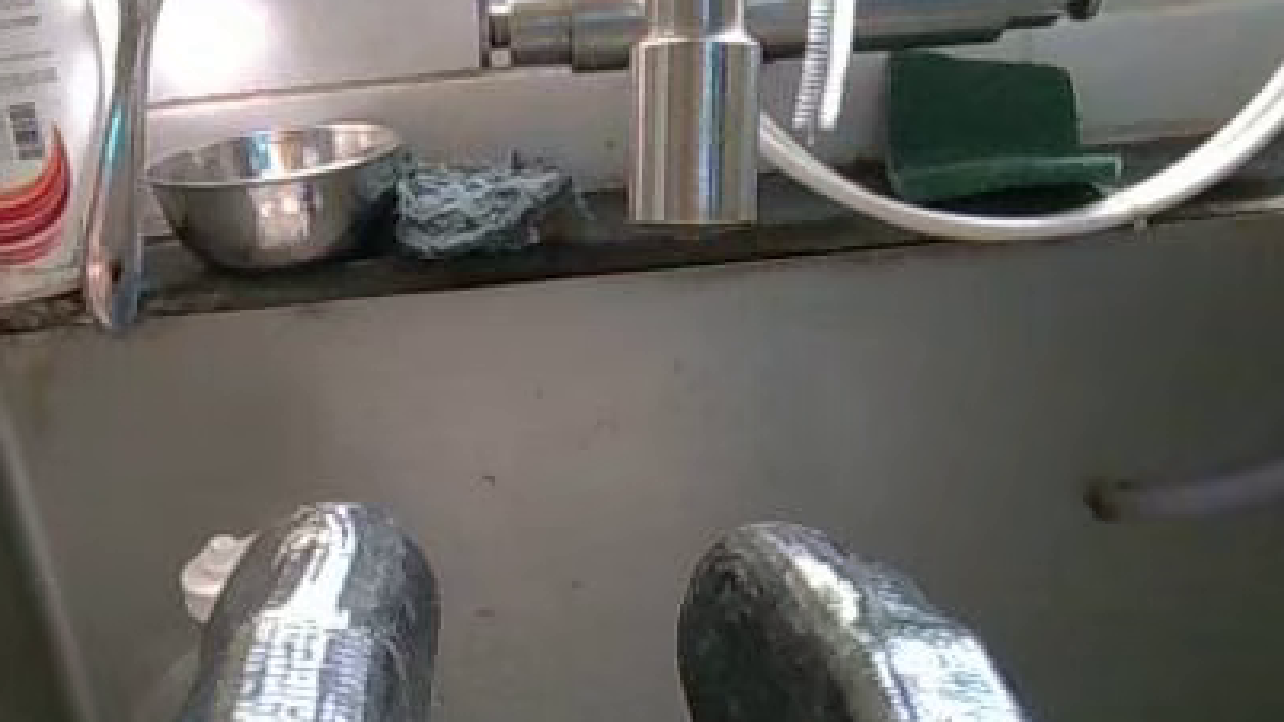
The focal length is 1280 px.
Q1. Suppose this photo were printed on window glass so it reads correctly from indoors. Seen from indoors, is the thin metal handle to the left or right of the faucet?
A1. left

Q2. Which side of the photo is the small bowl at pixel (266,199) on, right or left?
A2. left

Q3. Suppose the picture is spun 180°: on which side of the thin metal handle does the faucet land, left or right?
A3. left

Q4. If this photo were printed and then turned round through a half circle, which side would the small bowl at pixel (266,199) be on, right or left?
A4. right

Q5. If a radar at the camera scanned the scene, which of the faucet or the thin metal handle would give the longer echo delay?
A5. the thin metal handle

